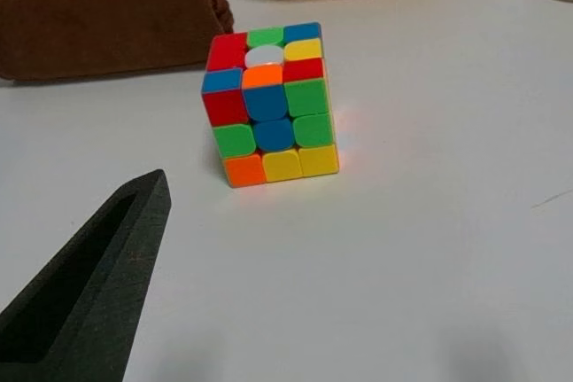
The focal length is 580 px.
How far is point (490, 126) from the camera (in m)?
0.308
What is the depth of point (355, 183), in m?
0.287
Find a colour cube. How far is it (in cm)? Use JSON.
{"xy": [263, 81], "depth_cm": 25.7}
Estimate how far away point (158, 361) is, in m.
0.223
